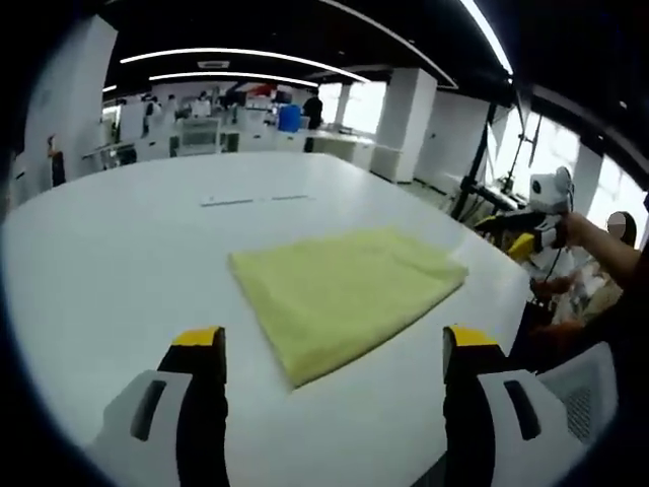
**Kindly provide the distance between the yellow garment seen at (x=340, y=299) and the point at (x=210, y=168). A rough figure will do. Spell it out.**
twenty-six inches

**Say how far the point at (x=340, y=267) is from the point at (x=441, y=193). A rough figure will do. Spell it out.**
two hundred inches

**Give me the range from the camera to the yellow garment seen at (x=340, y=299). A rough figure will do. Spell it out.**
eleven inches

**Let me know the depth of the point at (x=238, y=264). A rough figure will do. Spell it out.**
eleven inches

**Work out how far the point at (x=340, y=267) is from the camera's viewpoint. A rough figure will do. Spell it out.**
thirteen inches

